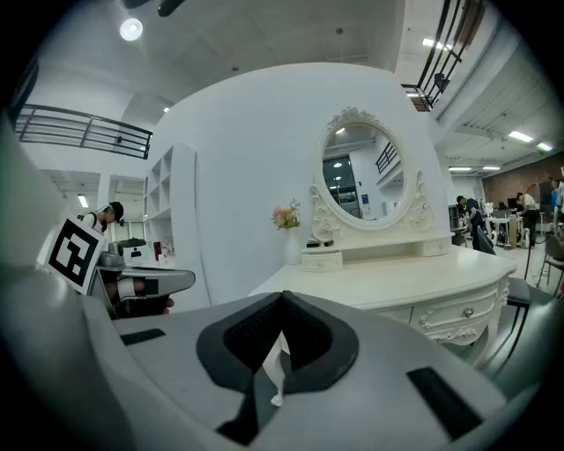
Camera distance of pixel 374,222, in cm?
The camera is separated from pixel 374,222 by 58.4cm.
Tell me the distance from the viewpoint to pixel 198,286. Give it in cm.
Along the camera's viewing axis, pixel 198,286 is 106.3cm out.
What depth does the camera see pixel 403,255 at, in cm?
Seen from the camera, pixel 403,255 lies at a depth of 50.6cm.
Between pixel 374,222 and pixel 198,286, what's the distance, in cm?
The 3D distance between pixel 374,222 and pixel 198,286 comes to 145.2cm.
